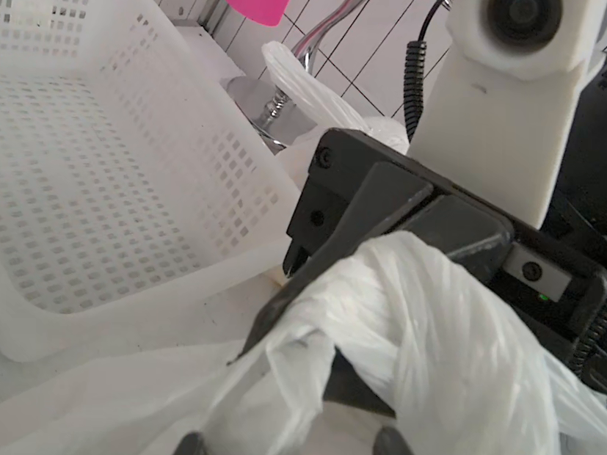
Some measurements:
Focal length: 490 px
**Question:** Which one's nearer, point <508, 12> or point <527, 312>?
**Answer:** Point <508, 12>

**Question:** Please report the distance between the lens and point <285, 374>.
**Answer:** 10.0 centimeters

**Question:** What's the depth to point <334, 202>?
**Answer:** 19.0 centimeters

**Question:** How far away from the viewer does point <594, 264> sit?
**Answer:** 16.0 centimeters

